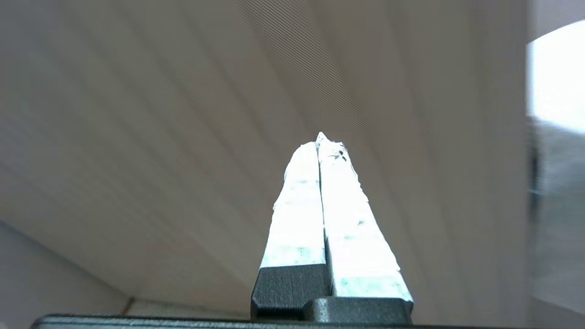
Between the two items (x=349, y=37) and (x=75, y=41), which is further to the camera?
(x=75, y=41)

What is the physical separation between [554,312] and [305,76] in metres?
0.50

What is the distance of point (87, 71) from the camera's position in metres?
0.34

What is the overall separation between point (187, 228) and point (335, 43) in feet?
1.48

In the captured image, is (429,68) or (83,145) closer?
(429,68)

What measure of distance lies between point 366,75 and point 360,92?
0.057 ft

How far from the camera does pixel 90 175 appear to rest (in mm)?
519

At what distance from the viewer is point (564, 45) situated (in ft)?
1.24

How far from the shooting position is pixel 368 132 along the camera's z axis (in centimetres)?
29.2

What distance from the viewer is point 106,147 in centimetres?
44.2

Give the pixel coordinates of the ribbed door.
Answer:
[183,114]

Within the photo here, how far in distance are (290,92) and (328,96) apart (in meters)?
0.04

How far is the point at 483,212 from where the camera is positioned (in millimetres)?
322

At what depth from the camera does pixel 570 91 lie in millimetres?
330

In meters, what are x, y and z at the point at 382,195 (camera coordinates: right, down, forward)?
(0.107, 0.034, 0.350)

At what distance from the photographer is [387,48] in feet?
0.76

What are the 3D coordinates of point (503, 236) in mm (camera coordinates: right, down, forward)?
(247, 81, 340)

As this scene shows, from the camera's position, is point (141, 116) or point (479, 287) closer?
point (141, 116)
